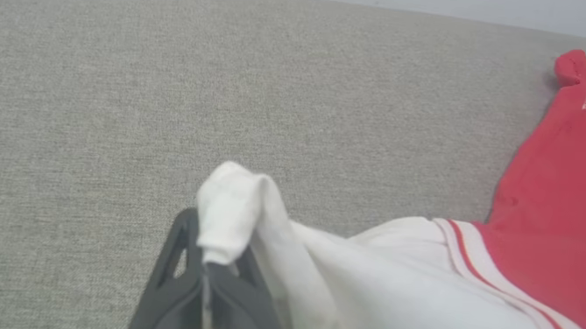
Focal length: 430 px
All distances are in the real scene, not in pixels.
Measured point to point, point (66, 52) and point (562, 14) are 722 mm apart.
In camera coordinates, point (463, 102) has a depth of 322 mm.
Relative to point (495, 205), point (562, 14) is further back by 465 mm.
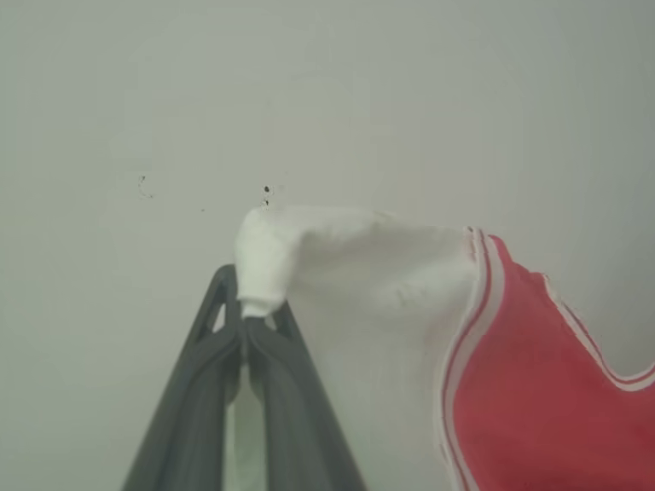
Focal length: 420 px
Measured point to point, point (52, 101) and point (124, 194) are 88 mm apart.
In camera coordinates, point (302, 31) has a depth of 348 mm.
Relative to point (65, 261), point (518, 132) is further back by 115 mm.
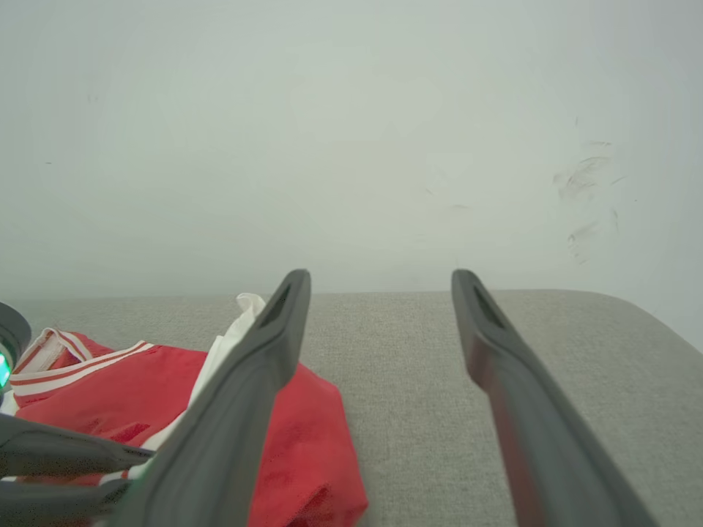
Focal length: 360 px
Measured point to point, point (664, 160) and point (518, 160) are 230 mm apart.
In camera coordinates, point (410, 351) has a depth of 329 mm.
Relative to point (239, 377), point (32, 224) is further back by 547 mm.
